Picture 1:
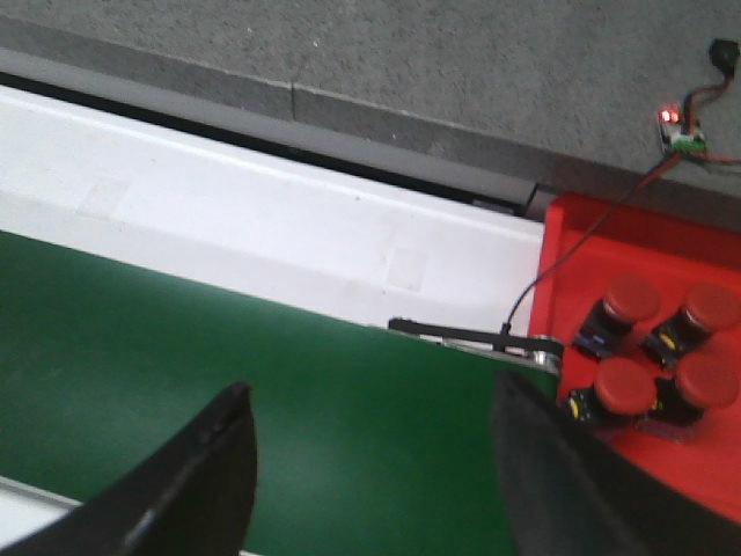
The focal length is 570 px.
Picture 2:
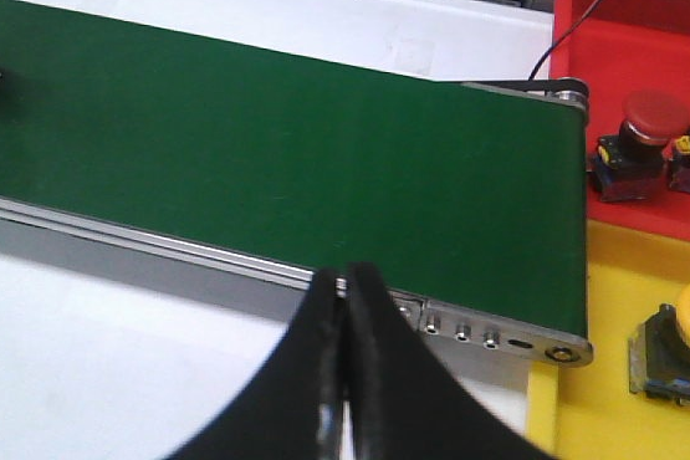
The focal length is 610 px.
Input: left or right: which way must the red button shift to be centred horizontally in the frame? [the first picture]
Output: Left
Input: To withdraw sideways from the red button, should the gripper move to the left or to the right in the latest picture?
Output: Left
